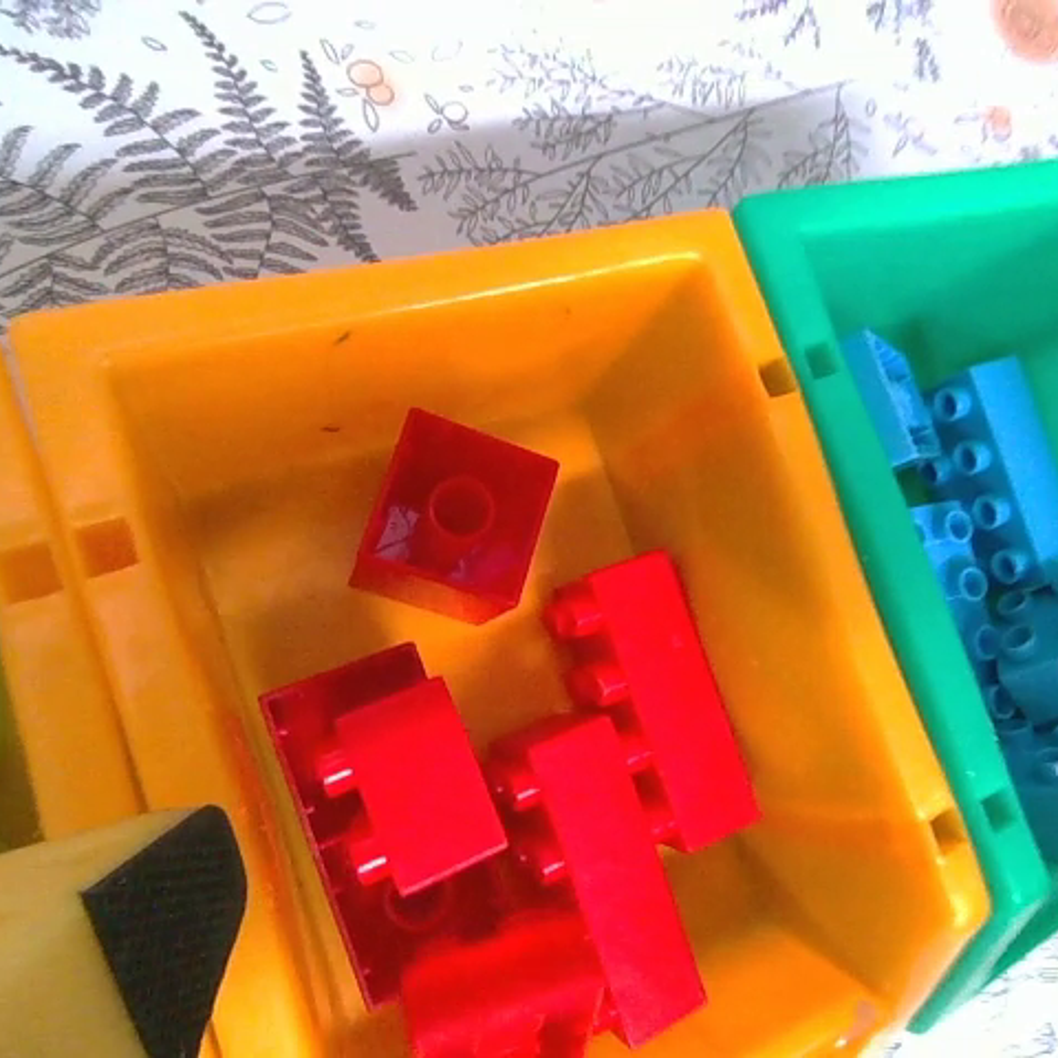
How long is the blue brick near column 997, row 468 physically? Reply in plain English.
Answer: Roughly 61 millimeters.
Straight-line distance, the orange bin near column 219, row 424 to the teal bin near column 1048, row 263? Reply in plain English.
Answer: ~198 millimeters
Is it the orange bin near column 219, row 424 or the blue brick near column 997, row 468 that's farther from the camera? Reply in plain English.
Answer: Looks like the blue brick.
